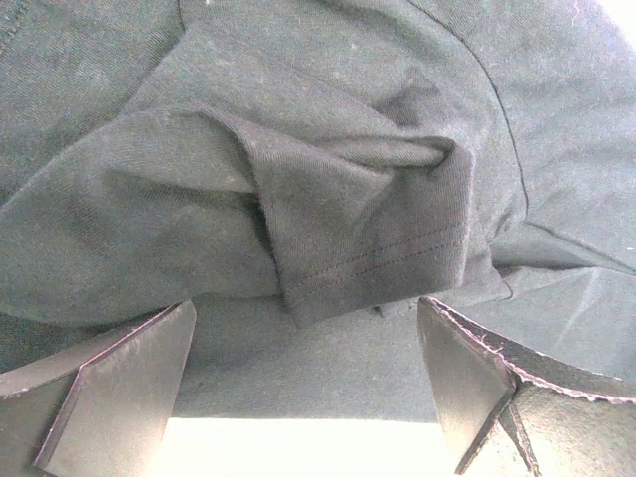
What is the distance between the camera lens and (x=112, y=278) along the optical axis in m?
0.12

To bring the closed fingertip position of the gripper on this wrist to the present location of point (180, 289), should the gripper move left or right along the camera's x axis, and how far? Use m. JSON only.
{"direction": "left", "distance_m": 0.040}

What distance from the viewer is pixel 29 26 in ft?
0.34

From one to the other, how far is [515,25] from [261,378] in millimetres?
185

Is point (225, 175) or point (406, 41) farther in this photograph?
point (406, 41)

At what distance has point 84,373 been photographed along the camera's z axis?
80 millimetres

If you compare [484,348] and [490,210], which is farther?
[490,210]

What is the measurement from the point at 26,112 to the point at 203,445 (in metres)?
0.14

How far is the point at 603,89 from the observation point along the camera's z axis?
0.20 metres

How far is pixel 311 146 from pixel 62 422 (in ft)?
0.32

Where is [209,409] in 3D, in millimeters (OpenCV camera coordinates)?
(-46, 68, 155)

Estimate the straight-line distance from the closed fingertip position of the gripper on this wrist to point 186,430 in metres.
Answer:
0.07

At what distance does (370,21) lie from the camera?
140mm

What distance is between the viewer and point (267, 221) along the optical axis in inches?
5.15

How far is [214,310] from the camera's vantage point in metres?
0.15

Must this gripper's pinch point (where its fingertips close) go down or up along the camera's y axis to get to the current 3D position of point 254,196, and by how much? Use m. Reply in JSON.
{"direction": "up", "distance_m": 0.040}

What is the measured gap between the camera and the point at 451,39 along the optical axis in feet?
0.50

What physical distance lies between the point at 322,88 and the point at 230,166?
4.1cm

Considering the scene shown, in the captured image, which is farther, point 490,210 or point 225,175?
point 490,210

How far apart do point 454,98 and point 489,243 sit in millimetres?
80

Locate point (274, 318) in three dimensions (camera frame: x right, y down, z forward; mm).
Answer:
(-20, 31, 156)

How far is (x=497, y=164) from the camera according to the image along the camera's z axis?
181 millimetres

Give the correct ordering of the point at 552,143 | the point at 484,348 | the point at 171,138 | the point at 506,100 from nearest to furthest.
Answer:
the point at 484,348 → the point at 171,138 → the point at 506,100 → the point at 552,143

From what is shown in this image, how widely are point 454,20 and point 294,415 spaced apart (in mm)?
180

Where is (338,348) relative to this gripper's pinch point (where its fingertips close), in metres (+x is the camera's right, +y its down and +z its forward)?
(0.014, 0.023, 0.025)

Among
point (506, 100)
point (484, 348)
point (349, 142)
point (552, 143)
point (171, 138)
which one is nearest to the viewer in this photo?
point (484, 348)

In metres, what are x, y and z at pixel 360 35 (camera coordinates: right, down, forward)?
(0.013, -0.075, 0.141)
